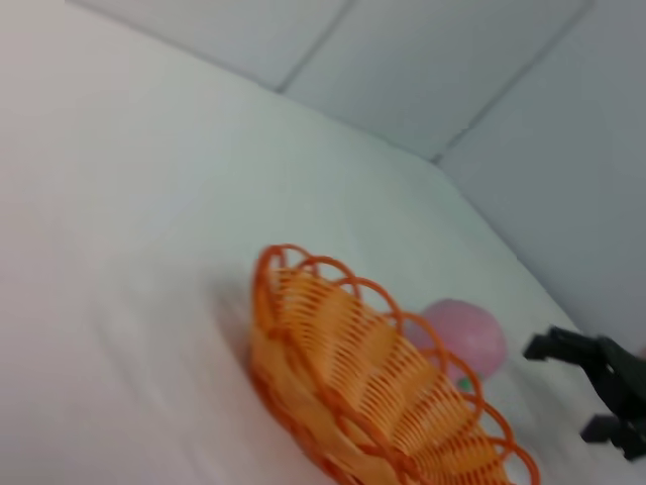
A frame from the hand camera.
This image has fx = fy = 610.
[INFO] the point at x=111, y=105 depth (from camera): 14 inches
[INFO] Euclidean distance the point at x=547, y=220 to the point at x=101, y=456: 29 inches
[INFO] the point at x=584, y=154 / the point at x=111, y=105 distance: 25 inches
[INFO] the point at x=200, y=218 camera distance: 13 inches
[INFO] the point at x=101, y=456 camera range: 8 inches
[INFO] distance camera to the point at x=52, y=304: 9 inches
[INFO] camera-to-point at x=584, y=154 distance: 31 inches
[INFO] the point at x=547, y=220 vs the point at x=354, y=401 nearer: The point at x=354, y=401
